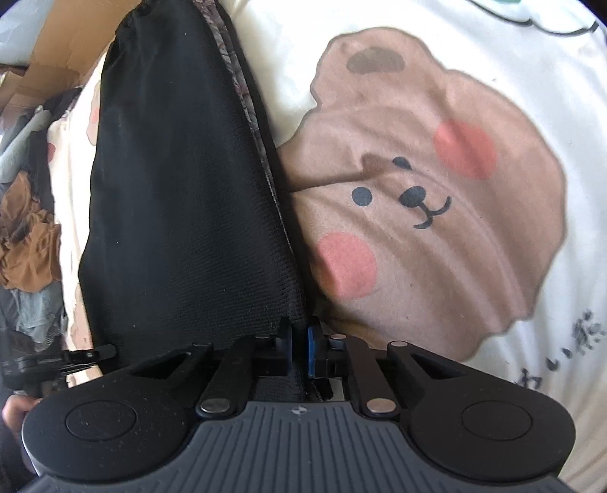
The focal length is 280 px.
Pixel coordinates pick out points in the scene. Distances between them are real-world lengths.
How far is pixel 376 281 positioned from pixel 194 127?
159mm

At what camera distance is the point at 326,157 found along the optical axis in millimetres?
158

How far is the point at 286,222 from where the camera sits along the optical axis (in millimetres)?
158

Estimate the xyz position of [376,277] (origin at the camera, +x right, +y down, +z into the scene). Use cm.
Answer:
(4.0, 1.1, 14.4)

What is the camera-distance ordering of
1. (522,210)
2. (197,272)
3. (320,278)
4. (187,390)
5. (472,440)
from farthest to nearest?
(197,272)
(320,278)
(522,210)
(187,390)
(472,440)

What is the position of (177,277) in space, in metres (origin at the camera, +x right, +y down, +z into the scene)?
(-0.090, 0.015, 0.194)

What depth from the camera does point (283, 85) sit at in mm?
172

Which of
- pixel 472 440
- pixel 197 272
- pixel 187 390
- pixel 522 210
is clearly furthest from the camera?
pixel 197 272

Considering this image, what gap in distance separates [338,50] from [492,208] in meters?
0.136

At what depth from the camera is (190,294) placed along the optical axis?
0.187m

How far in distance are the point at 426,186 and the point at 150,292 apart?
0.224m

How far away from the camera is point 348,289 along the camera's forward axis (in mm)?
151

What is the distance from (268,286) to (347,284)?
4.3cm

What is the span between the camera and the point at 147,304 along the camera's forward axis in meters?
0.224

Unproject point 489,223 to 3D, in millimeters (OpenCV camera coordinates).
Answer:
(93, -16, 115)

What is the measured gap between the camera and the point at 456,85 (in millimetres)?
116

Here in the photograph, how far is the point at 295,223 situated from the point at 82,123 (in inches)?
22.64

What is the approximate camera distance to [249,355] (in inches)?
3.21

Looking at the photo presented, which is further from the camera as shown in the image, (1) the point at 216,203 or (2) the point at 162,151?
(2) the point at 162,151

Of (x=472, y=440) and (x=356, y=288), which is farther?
(x=356, y=288)

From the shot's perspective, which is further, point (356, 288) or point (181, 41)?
point (181, 41)

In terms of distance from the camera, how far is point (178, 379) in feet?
0.206

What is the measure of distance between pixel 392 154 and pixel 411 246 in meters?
0.050
